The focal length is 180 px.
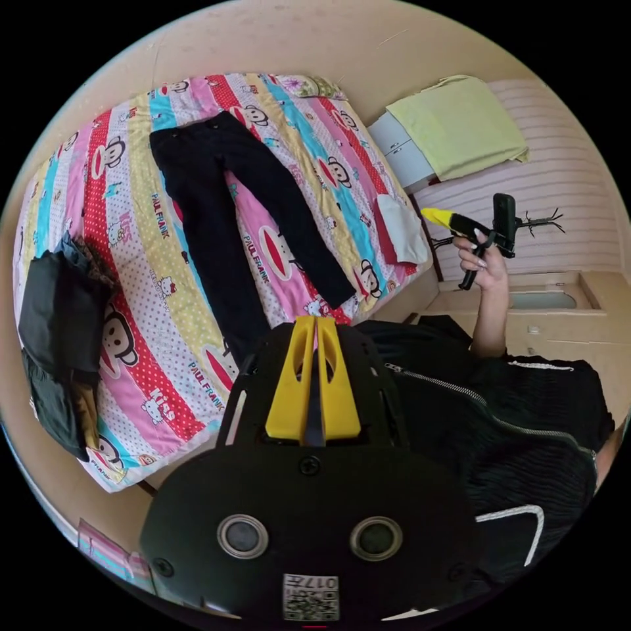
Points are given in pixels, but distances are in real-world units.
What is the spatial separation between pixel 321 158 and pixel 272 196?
1.528 ft

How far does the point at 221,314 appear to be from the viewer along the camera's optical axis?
56.6 centimetres

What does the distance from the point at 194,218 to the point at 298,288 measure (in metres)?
0.48

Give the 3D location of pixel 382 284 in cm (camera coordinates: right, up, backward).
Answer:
(35.4, 20.5, -100.8)

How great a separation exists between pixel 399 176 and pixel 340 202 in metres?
1.74

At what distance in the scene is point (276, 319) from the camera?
2.240ft

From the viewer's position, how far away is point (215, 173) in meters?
0.50

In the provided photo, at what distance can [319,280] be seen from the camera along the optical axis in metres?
0.77

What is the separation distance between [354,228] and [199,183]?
0.77 metres

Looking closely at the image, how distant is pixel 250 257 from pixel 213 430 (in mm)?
666

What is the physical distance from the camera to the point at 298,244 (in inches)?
28.53

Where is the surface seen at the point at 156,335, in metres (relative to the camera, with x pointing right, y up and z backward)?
(-0.539, -0.050, -0.463)

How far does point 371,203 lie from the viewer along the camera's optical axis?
0.97 meters

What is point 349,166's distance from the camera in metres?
0.89

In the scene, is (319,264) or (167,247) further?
(319,264)

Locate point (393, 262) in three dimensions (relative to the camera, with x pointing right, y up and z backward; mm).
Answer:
(438, 344, -1023)

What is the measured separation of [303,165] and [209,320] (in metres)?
0.84

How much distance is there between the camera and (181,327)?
511 mm

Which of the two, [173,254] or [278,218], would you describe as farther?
[278,218]

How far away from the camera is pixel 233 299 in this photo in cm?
58.7
